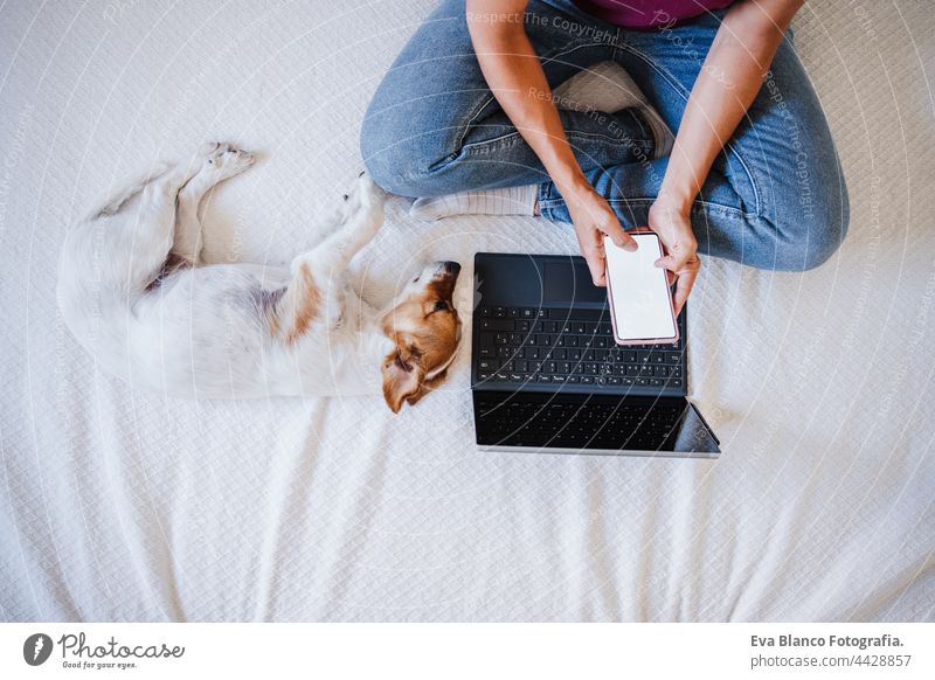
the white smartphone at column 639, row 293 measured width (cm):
8
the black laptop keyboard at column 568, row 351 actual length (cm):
28
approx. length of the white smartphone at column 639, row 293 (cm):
14
